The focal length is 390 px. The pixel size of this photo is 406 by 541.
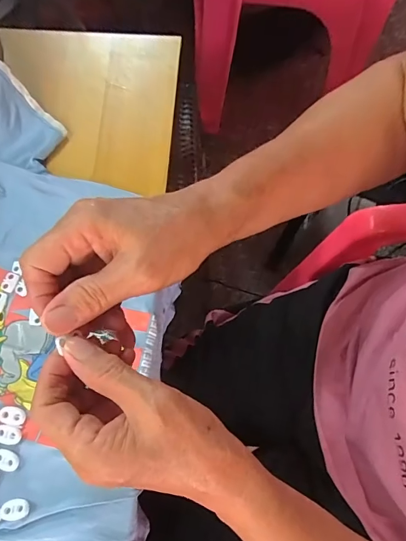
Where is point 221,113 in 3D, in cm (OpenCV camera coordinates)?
(3.5, -36.1, 104.3)

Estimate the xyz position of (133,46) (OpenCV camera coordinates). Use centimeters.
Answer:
(-7.9, -22.8, 46.0)

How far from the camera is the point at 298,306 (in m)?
0.50

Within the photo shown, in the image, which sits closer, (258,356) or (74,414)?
(74,414)

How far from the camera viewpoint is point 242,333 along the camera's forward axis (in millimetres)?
505

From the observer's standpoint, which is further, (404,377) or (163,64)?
(163,64)

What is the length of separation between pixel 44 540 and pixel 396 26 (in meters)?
1.42

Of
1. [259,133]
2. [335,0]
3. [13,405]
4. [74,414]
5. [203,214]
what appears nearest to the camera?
[74,414]

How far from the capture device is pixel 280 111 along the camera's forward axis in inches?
42.37

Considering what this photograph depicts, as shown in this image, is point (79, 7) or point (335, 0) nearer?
point (335, 0)

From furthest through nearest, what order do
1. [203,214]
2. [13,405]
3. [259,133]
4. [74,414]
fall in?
[259,133] → [13,405] → [203,214] → [74,414]

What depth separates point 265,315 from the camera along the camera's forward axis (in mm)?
508

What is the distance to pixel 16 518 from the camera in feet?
0.88

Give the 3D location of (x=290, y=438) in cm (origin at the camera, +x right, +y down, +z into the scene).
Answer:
(10.9, 22.3, 48.2)

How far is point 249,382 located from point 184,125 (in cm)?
42.4

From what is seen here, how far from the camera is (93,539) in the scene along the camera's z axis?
0.27m

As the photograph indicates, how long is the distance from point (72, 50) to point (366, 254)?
406 millimetres

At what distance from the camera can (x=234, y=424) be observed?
0.49 meters

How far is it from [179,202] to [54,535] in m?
0.27

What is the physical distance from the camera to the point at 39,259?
21.5 centimetres

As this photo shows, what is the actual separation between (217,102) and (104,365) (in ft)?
3.12

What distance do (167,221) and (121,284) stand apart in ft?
0.14

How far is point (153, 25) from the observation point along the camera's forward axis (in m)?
1.20
